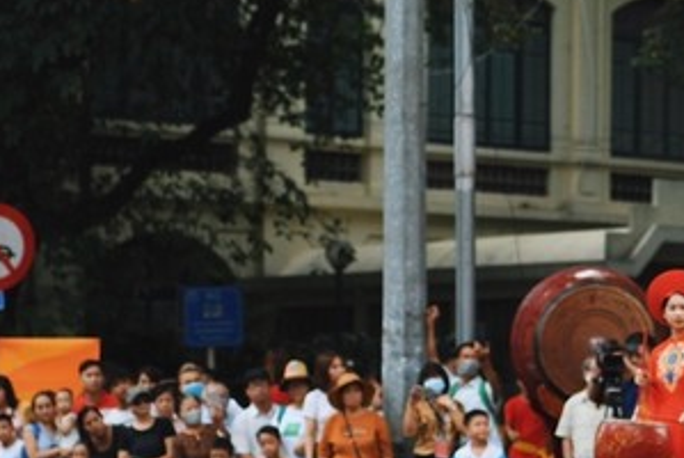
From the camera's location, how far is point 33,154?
33.5 m

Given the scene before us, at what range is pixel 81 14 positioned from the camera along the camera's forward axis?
31145mm

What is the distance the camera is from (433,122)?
47185 mm

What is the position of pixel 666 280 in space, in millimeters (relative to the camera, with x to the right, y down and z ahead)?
(1925, 306, 18622)

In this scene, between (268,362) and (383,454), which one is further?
(268,362)

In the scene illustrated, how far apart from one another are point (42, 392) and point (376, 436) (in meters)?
4.47

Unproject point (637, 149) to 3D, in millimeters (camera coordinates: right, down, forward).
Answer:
(4768, -1277, 50796)

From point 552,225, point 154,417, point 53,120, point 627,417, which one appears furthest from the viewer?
point 552,225

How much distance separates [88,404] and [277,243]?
2137cm

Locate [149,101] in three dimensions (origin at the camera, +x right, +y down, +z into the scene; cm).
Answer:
(-227, -151, 3755)

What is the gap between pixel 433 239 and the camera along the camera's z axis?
46.6 meters

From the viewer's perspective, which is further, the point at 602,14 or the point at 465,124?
the point at 602,14

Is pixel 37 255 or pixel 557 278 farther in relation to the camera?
pixel 37 255

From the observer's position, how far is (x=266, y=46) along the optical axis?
34.6m

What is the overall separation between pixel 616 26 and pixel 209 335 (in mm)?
16642

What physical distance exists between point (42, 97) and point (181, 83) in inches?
88.9

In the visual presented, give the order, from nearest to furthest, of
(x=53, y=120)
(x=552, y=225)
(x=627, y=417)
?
(x=627, y=417) → (x=53, y=120) → (x=552, y=225)

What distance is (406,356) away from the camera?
2260 cm

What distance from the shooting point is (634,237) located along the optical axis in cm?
4131

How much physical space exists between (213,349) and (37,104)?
15.7ft

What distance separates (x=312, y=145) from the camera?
44418 mm

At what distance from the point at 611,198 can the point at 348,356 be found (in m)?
16.9

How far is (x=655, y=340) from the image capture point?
2328cm
